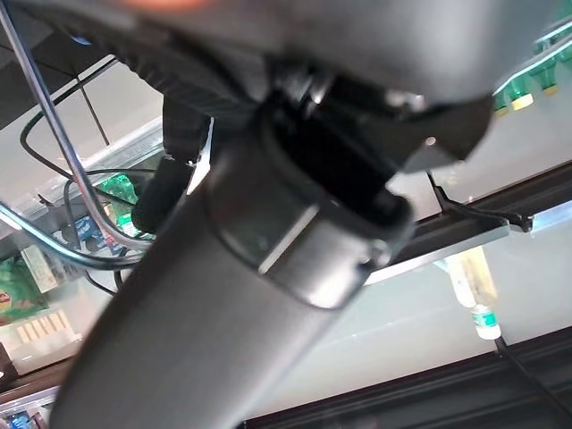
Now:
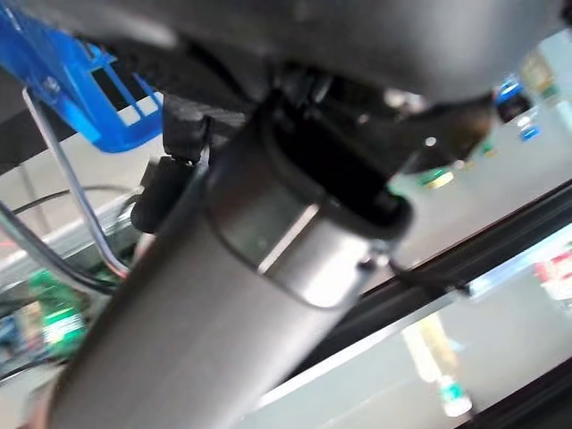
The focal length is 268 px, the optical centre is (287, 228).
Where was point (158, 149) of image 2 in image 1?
hidden
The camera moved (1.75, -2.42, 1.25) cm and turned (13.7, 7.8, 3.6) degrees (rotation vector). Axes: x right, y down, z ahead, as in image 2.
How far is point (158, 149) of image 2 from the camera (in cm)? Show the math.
Same point in image 1: hidden, so can't triangulate
Depth by eye ≈ 60.4 cm
